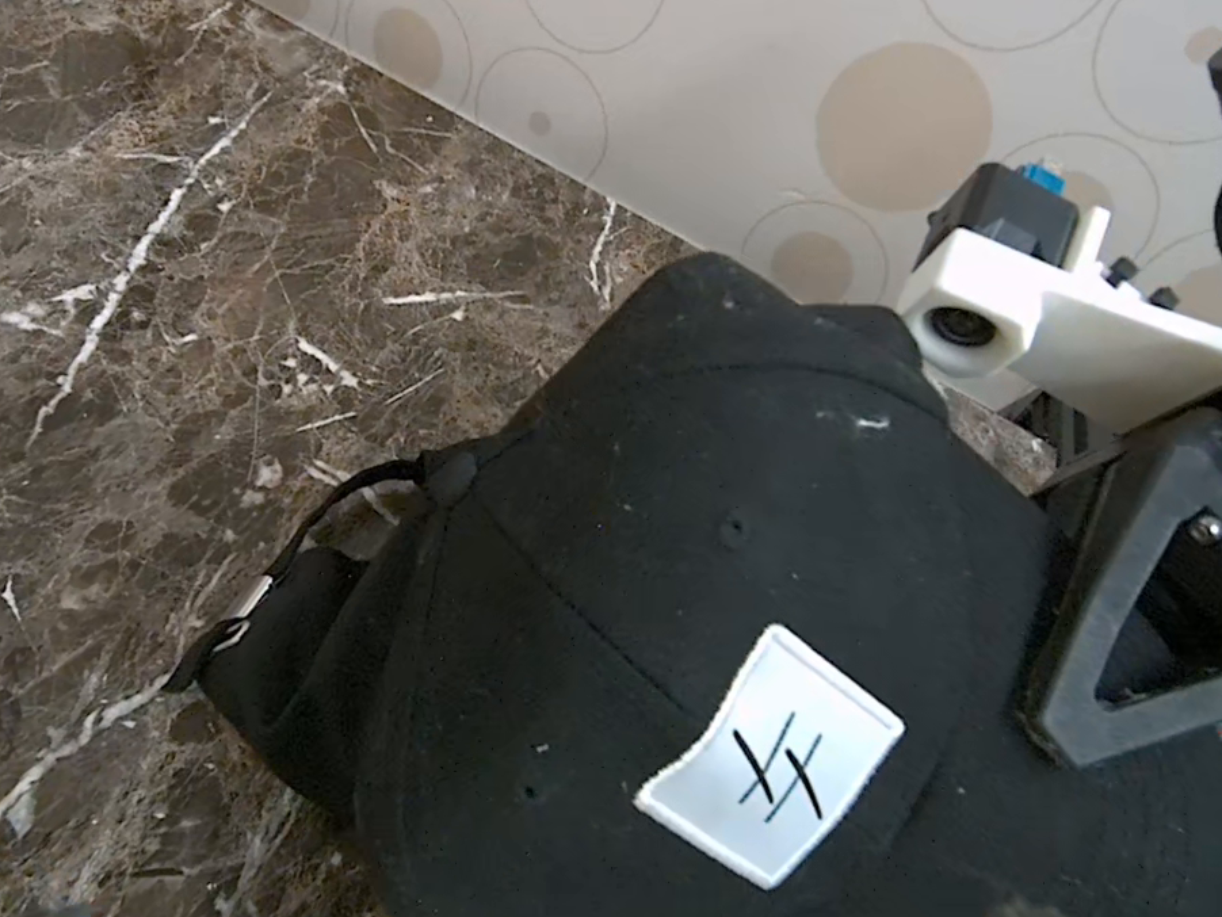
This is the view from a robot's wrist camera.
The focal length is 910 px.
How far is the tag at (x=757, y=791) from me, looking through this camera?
20.4 cm

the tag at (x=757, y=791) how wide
4.9 cm

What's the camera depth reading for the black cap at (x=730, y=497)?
20.0 cm

